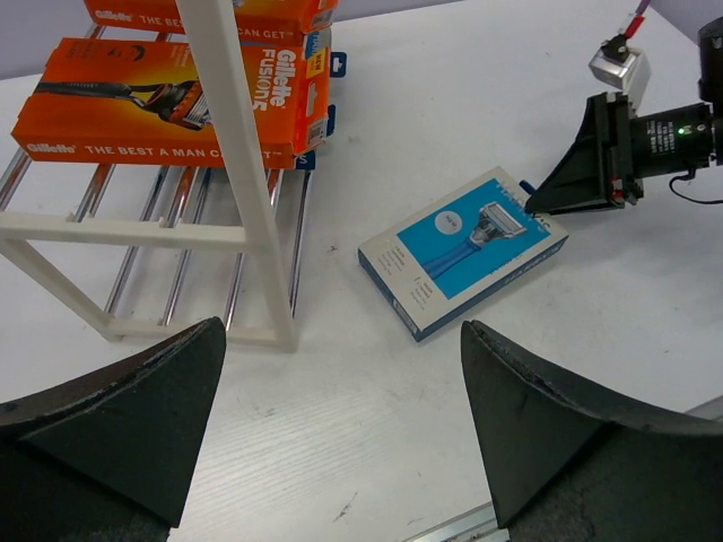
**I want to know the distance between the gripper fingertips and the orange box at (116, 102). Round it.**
25 cm

